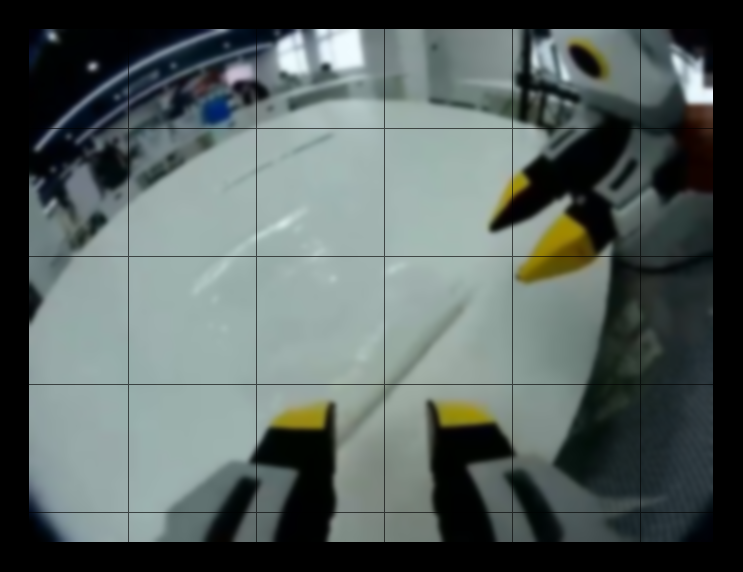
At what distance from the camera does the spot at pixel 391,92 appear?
Approx. 2643 mm
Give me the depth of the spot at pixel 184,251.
Approx. 321 mm
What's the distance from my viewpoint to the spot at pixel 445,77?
Approx. 2976 mm
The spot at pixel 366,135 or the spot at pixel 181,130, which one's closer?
The spot at pixel 366,135
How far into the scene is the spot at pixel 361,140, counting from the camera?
Approx. 487 mm
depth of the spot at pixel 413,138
Approx. 460 mm
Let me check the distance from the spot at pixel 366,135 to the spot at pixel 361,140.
Approx. 33 mm
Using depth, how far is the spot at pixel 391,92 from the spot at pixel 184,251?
Approx. 3402 mm
